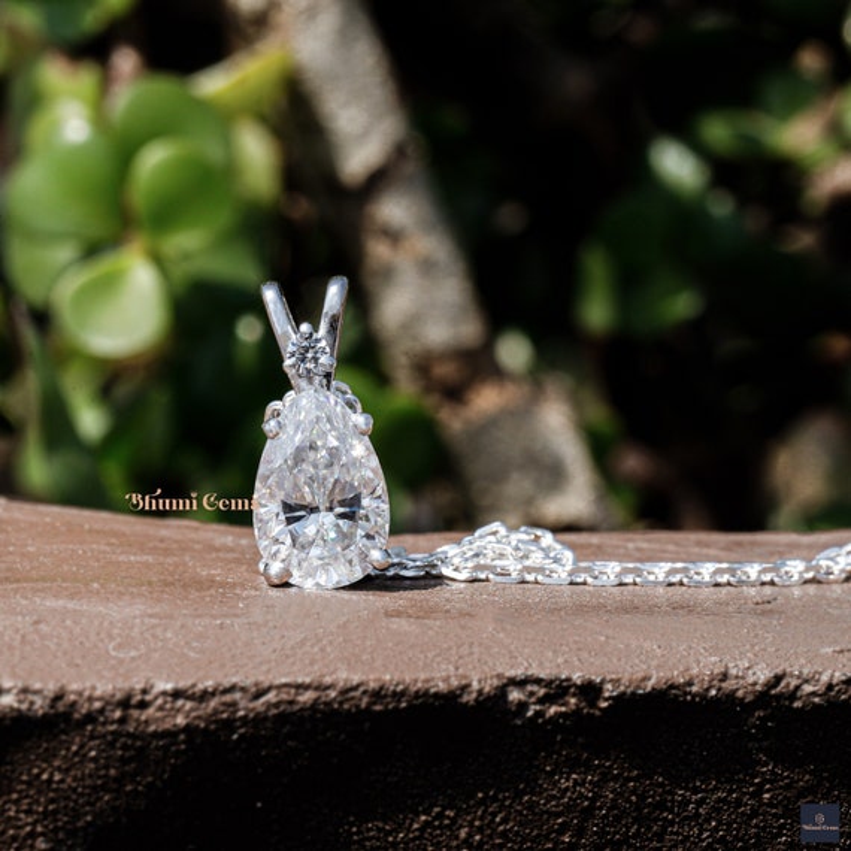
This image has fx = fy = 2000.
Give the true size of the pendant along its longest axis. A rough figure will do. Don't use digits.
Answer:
Two centimetres
